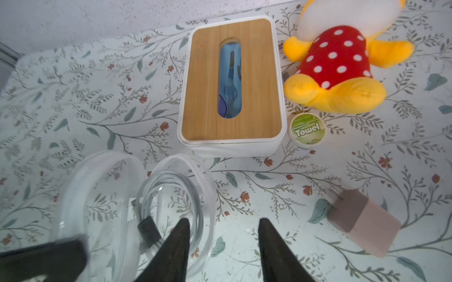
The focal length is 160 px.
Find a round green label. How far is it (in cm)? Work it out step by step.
Position in the image: (306, 126)
Edges: (297, 139), (318, 118)
Apparent span = √((318 - 297)² + (139 - 118)²) = 30 px
Physical span ≈ 4.1 cm
Distance = focal length · physical span / apparent span = 160 · 4.1 / 30 = 21.9 cm
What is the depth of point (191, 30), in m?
0.33
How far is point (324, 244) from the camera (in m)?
0.18
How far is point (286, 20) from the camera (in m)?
0.30
